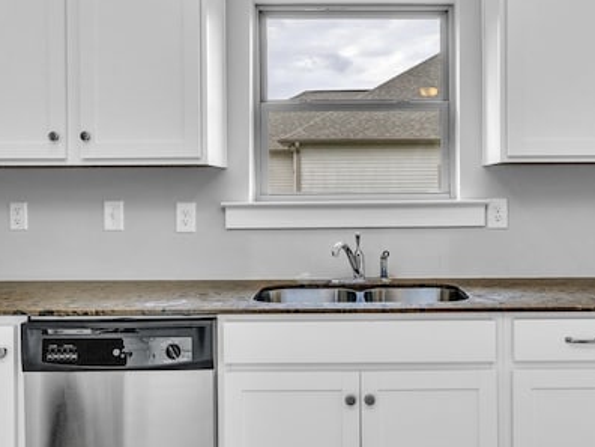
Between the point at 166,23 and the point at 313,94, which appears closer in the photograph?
the point at 166,23

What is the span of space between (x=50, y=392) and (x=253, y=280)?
921mm

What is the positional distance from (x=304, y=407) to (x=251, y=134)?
123cm

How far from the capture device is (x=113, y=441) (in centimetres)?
213

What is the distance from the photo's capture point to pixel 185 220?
2.77 m

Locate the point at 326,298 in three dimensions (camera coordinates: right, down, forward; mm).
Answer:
(128, 318, 2615)

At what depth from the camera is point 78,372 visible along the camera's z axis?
214 centimetres

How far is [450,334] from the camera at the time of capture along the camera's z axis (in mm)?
2065

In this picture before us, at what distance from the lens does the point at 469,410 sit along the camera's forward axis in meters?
2.07

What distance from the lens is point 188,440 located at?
6.95ft

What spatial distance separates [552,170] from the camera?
2609mm

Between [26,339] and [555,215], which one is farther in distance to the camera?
[555,215]

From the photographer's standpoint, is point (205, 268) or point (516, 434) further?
point (205, 268)

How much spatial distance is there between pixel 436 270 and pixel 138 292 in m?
1.26

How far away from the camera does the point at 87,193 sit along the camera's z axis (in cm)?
281

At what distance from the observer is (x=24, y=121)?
2455 mm

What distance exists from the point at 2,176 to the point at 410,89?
1.88 metres

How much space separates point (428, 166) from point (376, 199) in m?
0.30

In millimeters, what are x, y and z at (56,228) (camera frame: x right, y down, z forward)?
(-1066, 16, 2830)

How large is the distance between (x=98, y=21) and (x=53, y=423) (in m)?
1.46

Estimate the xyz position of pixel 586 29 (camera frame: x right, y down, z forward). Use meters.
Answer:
(1.12, -0.75, 2.23)
